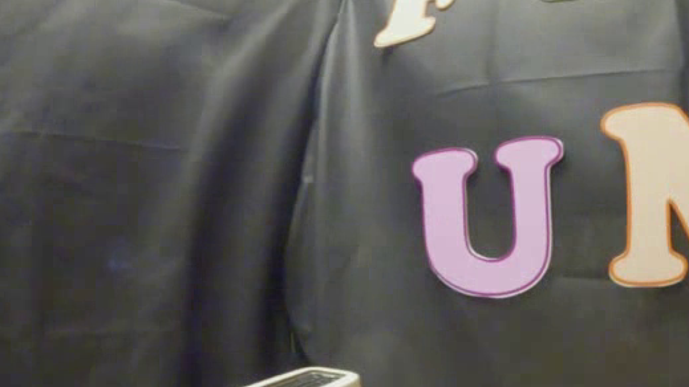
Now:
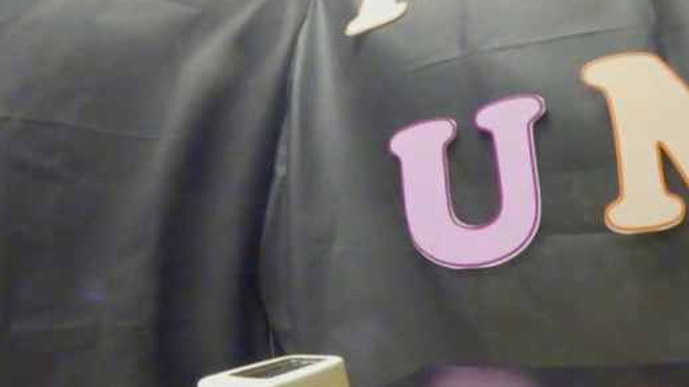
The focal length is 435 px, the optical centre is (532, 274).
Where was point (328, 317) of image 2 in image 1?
[348, 325]
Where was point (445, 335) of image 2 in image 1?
[456, 358]
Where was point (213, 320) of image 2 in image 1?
[238, 326]
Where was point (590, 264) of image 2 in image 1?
[594, 308]
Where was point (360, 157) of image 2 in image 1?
[384, 172]
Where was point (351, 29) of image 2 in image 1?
[379, 41]
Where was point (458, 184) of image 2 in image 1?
[476, 217]
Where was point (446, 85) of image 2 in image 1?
[470, 114]
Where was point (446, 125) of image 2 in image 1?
[467, 156]
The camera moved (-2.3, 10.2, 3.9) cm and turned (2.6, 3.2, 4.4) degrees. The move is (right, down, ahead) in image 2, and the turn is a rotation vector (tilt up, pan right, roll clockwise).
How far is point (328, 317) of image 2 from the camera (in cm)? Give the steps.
Same point in image 1: (348, 325)
Lens distortion: too large to triangulate
Estimated depth: about 80.3 cm
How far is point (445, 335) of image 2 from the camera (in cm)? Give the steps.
Same point in image 1: (456, 358)
Lens distortion: too large to triangulate
Estimated depth: about 72.4 cm
